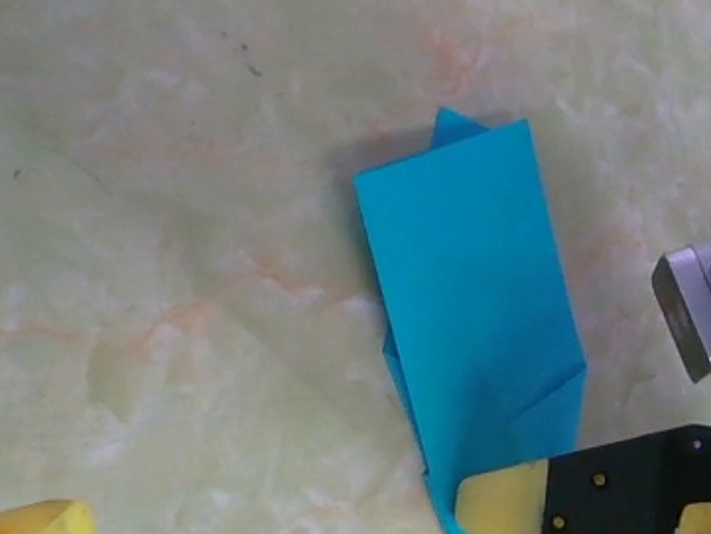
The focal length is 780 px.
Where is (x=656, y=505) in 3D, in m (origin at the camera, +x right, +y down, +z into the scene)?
(0.086, 0.068, 0.218)

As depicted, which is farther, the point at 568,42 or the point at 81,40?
the point at 568,42

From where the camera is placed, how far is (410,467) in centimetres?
25.4

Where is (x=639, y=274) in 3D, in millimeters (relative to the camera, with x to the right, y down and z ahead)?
(129, 4, 347)

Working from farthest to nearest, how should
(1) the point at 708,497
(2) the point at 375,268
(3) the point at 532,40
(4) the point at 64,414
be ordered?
(3) the point at 532,40 → (2) the point at 375,268 → (1) the point at 708,497 → (4) the point at 64,414

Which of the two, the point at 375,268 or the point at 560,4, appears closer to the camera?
the point at 375,268

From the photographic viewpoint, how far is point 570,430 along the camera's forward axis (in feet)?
0.99

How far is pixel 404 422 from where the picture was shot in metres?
0.26

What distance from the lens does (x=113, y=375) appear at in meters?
0.20

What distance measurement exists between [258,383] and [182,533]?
0.04 metres

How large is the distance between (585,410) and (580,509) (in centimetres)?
9.2

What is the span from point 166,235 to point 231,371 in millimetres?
42

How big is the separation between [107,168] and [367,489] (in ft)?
0.41

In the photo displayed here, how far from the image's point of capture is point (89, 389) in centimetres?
19.7

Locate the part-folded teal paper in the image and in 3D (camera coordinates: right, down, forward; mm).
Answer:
[463, 272], at (38, 2, 271)

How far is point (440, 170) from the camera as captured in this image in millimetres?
269

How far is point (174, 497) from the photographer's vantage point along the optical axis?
0.675 ft

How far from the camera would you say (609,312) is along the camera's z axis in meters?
0.33
